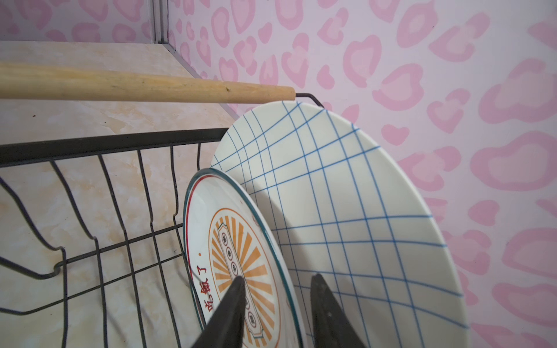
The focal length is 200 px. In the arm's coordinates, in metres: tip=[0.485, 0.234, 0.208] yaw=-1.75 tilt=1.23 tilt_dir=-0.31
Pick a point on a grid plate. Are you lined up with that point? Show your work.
Grid plate: pixel (347, 210)
Spot straight below the gripper: (217, 333)
Error right in the image ~ 0.041 m
Error up in the image ~ 0.039 m
Image right, in the arm's axes = (cos(yaw), sin(yaw)) = (cos(-1.75), sin(-1.75)) = (-0.178, -0.984)
Image up, in the arm's axes = (-sin(yaw), cos(yaw)) = (0.984, -0.178)
Move = error right * image right + error up * image up = 0.041 * (-0.178, -0.984) + 0.039 * (0.984, -0.178) = (0.031, -0.047) m
Target = tip + move = (0.485, 0.234) + (0.031, -0.047) = (0.516, 0.187) m
Length of the move = sqrt(0.031**2 + (-0.047)**2) = 0.056 m
Lined up (within 0.02 m)? 0.056 >= 0.02, so no
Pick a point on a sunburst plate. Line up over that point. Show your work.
Sunburst plate: pixel (232, 241)
Spot straight below the gripper: (217, 333)
Error right in the image ~ -0.013 m (measured parallel to the ground, though from here the point appears right of the landing spot)
Error up in the image ~ 0.055 m
Image right, in the arm's axes = (cos(yaw), sin(yaw)) = (cos(-1.75), sin(-1.75)) = (-0.178, -0.984)
Image up, in the arm's axes = (-sin(yaw), cos(yaw)) = (0.984, -0.178)
Move = error right * image right + error up * image up = -0.013 * (-0.178, -0.984) + 0.055 * (0.984, -0.178) = (0.056, 0.003) m
Target = tip + move = (0.485, 0.234) + (0.056, 0.003) = (0.541, 0.237) m
Length of the move = sqrt(0.056**2 + 0.003**2) = 0.056 m
Lined up before the move (within 0.02 m)? 0.056 >= 0.02, so no
